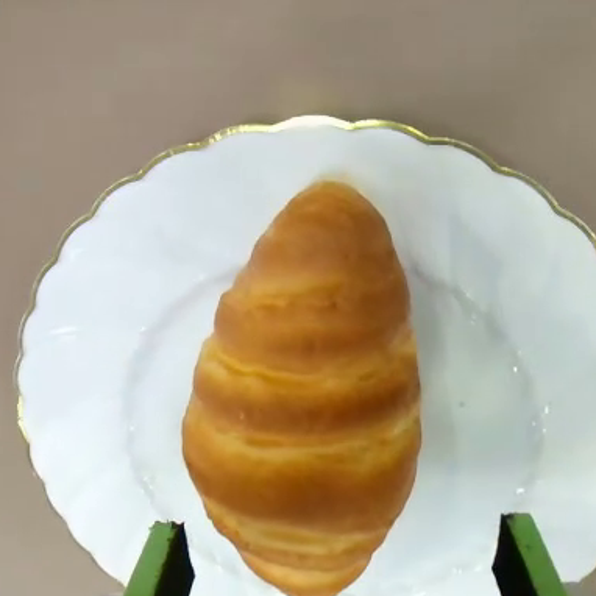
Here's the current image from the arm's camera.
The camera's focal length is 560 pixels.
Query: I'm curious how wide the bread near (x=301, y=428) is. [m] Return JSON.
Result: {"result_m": 0.060}
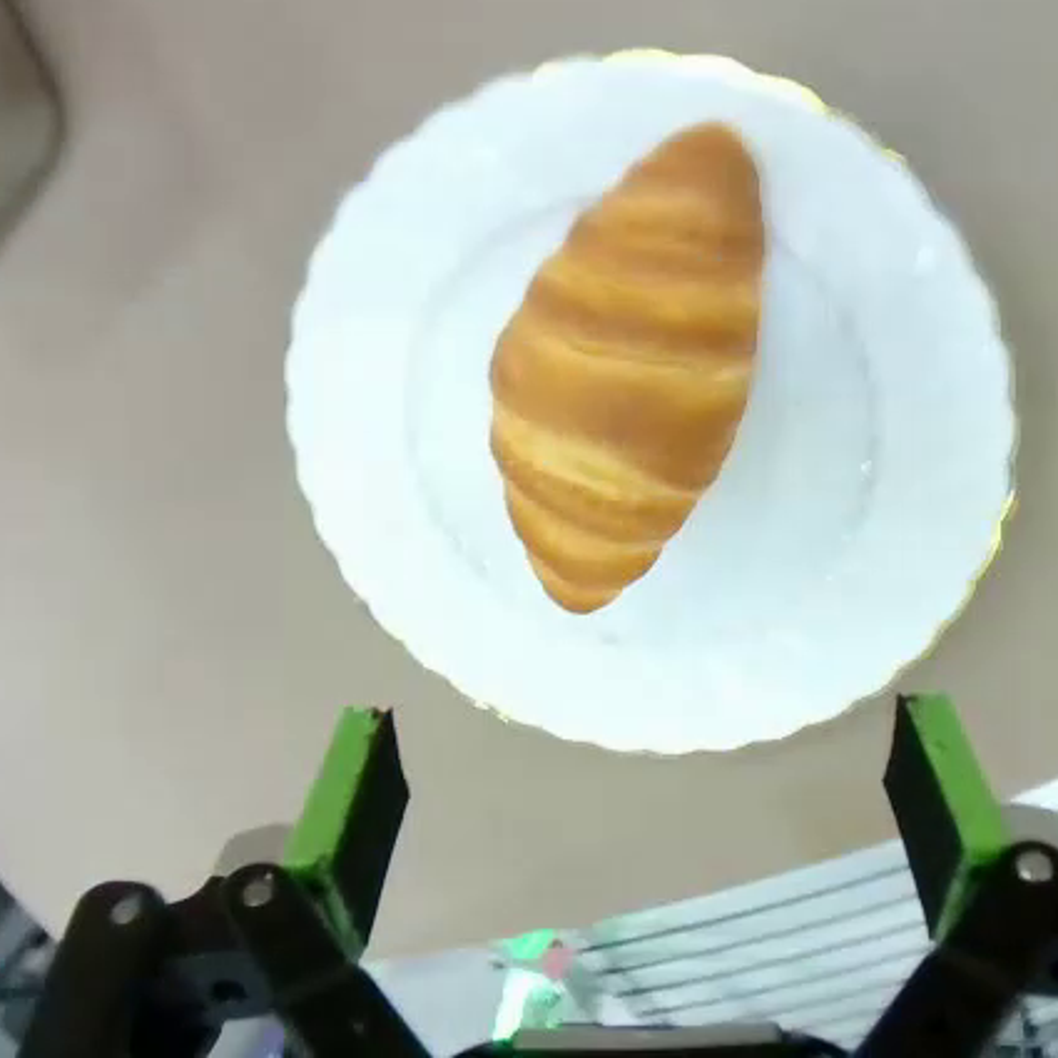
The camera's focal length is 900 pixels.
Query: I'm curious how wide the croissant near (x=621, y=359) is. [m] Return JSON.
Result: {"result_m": 0.063}
